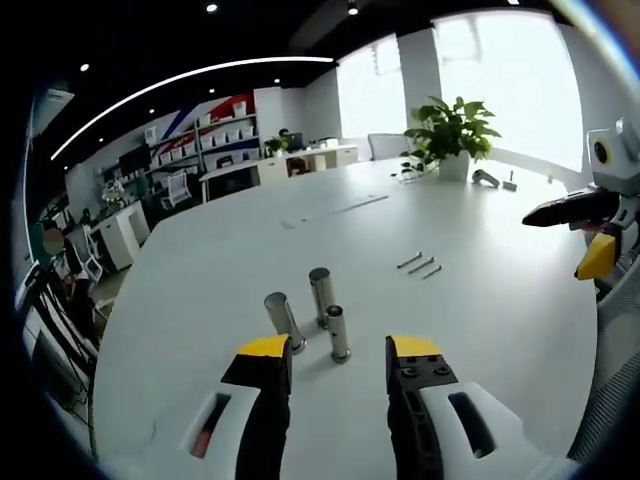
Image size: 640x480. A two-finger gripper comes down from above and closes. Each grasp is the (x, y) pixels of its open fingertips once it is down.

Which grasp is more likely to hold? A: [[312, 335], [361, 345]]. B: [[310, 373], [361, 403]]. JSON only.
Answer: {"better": "A", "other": "misses"}

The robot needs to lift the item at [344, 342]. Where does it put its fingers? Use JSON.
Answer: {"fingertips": [[317, 338], [359, 331]]}

